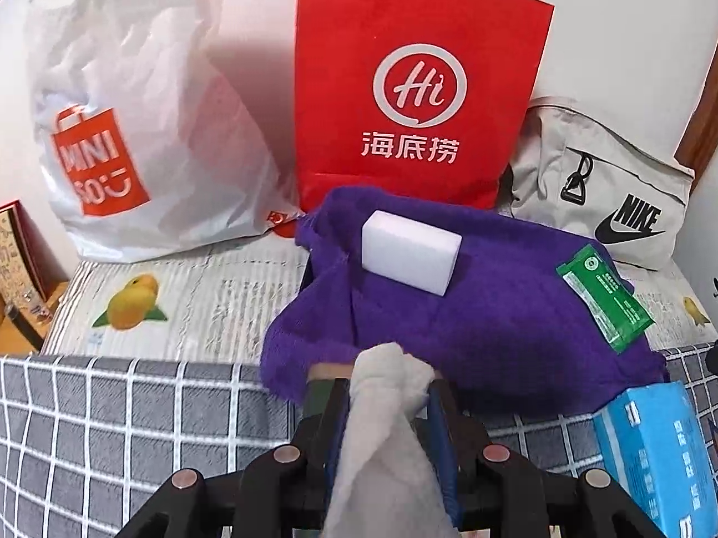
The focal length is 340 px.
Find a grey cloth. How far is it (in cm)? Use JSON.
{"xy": [389, 477], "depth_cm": 7.6}
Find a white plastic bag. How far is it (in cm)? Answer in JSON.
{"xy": [134, 100], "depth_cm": 15.1}
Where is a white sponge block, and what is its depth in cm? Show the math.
Pixel: (411, 252)
Edges: (361, 235), (454, 267)
Span in pixels = √((454 - 361)² + (267 - 235)²) = 98 px
True span ≈ 8.4 cm
Depth = focal length × true span / span in pixels = 340 × 8.4 / 98 = 29.1 cm
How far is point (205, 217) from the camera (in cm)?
26.9
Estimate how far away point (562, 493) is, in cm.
6.4
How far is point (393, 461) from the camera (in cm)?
8.1
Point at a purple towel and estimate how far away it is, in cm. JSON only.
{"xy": [478, 316], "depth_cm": 29.9}
